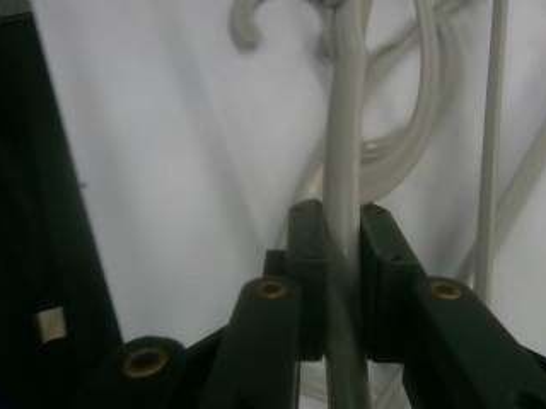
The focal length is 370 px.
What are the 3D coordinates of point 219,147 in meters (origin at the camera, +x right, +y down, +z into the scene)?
(-0.027, -0.029, 0.192)

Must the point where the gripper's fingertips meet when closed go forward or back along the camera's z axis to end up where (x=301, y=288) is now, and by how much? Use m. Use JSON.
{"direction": "back", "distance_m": 0.037}

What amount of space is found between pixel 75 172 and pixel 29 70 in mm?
139

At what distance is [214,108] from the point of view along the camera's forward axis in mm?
198

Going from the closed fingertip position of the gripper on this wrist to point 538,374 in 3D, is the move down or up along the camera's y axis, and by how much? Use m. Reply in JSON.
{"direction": "down", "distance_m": 0.017}

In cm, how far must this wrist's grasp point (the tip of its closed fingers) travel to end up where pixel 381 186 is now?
8.6

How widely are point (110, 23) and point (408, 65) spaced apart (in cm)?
16.9

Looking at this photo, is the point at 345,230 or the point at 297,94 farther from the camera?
the point at 297,94

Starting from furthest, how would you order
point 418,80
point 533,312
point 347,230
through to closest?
point 418,80 > point 533,312 > point 347,230

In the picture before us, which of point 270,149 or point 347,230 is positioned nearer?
point 347,230

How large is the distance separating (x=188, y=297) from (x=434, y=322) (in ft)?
0.43

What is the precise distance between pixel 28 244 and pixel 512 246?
274 mm

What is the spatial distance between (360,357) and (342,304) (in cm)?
1.2

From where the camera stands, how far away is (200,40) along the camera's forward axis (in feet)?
0.69

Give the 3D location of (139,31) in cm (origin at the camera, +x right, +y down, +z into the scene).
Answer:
(-7.3, -9.5, 20.9)

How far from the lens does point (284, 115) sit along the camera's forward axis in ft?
0.65

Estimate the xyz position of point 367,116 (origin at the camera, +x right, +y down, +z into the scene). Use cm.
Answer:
(5.2, -4.8, 19.9)

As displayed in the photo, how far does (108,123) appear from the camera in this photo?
194 mm

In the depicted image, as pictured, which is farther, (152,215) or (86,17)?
(86,17)

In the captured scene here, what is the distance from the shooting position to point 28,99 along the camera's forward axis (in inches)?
10.35

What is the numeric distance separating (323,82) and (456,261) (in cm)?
11.8

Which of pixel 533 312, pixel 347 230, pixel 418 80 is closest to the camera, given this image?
pixel 347 230

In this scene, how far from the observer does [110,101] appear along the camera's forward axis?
197 millimetres

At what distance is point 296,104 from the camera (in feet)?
0.66

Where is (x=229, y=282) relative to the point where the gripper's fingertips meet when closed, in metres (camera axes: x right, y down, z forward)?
(-0.037, 0.029, 0.062)

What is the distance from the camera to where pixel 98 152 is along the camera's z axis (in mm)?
190

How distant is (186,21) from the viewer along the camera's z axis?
0.695ft
